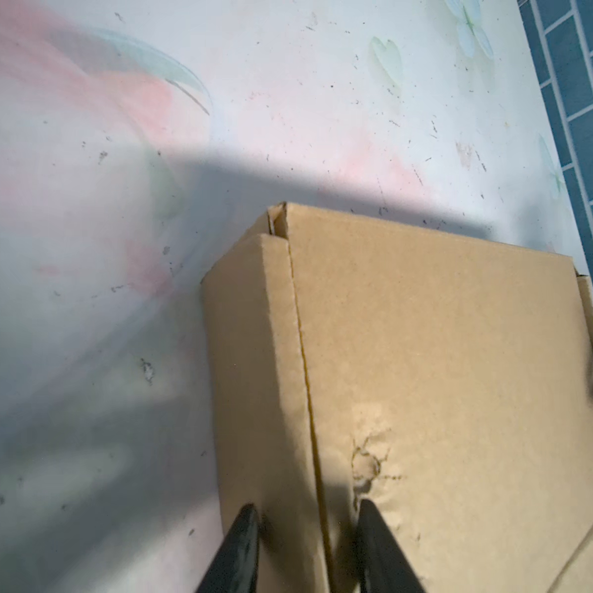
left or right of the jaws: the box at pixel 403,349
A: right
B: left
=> A
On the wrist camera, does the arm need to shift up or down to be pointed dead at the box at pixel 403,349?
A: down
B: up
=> B
